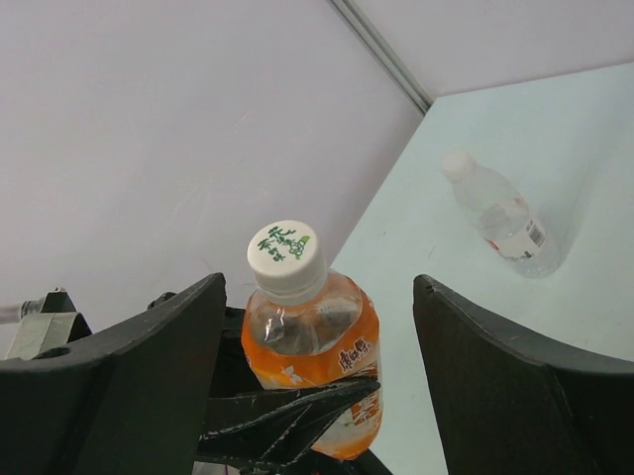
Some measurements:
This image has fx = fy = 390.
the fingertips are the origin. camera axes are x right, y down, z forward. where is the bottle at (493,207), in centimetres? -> (19.3, -5.3, 27.9)
